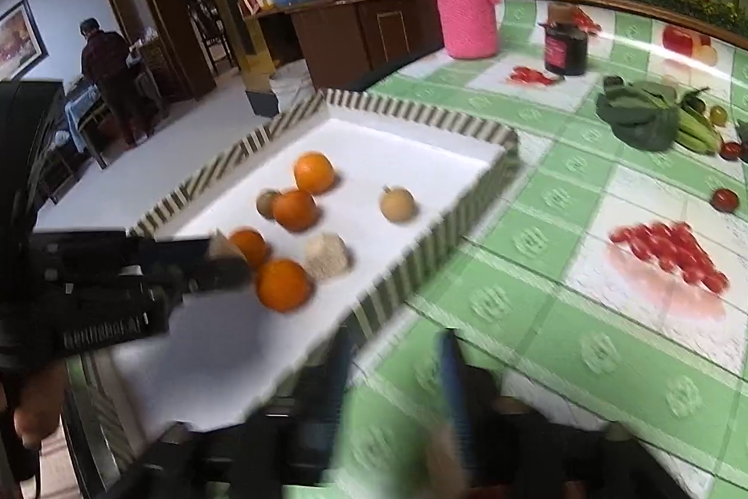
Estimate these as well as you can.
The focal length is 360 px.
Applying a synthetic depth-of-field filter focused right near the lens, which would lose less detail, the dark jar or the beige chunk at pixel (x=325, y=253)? The beige chunk.
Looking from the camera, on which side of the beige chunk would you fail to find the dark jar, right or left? Left.
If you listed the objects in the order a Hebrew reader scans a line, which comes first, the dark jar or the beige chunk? The dark jar.
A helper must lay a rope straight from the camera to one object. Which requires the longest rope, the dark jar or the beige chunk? The dark jar.
